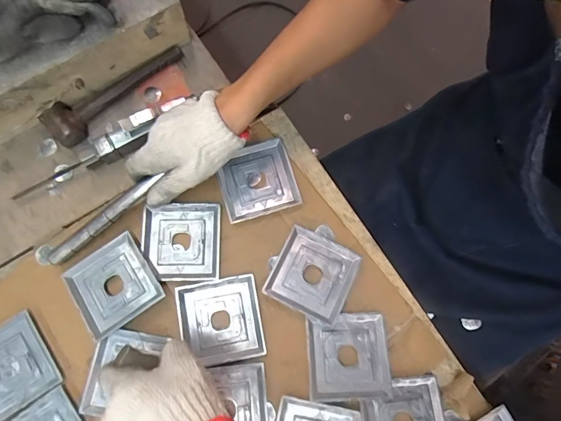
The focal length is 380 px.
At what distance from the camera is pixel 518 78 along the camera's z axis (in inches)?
11.40

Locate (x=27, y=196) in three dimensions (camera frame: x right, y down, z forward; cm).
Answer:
(-30.6, -1.7, 45.5)

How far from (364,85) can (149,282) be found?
3.427 feet

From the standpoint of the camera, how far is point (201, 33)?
129.7cm

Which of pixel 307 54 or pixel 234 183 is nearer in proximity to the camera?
pixel 307 54

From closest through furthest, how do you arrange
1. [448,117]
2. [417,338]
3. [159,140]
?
1. [159,140]
2. [417,338]
3. [448,117]

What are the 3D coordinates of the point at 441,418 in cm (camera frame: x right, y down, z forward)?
(17.7, 22.9, 41.3)

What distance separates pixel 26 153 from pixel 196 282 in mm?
284

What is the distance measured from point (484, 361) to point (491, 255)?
14.3cm

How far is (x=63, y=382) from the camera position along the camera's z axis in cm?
40.9

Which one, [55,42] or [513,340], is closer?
[55,42]

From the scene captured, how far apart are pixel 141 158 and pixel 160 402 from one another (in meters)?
0.239

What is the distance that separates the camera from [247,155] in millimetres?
465

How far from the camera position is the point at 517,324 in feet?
1.504

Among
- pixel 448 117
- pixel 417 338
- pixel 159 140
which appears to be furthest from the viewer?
pixel 448 117

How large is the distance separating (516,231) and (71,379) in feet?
1.710

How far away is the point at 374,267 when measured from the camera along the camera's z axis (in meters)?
0.451

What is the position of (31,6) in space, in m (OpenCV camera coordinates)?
(-0.257, -0.210, 0.388)

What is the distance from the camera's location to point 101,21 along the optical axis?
417 millimetres

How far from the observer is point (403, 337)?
17.20 inches

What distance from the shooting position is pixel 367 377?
41.6 centimetres

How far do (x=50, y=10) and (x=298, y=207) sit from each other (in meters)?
0.340

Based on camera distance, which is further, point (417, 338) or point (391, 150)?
point (391, 150)
